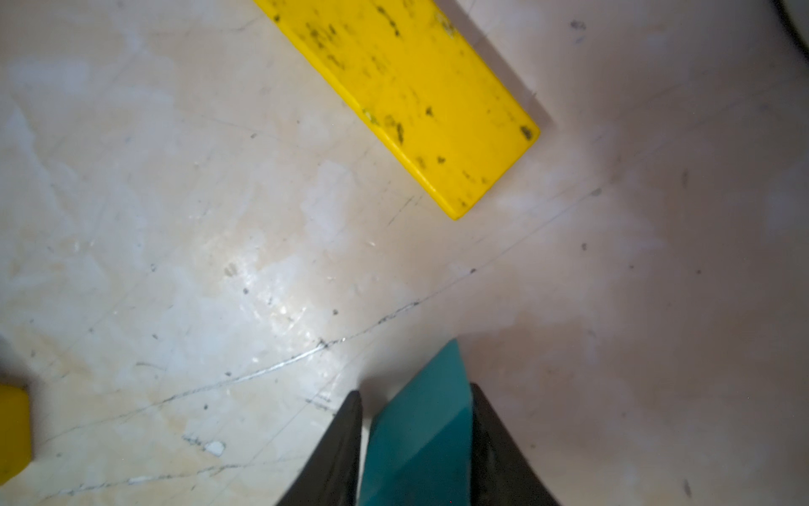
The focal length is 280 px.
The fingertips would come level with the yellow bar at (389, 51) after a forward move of 0.022 m.
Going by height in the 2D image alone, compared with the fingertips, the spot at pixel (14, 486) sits lower.
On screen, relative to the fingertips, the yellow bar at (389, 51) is higher.
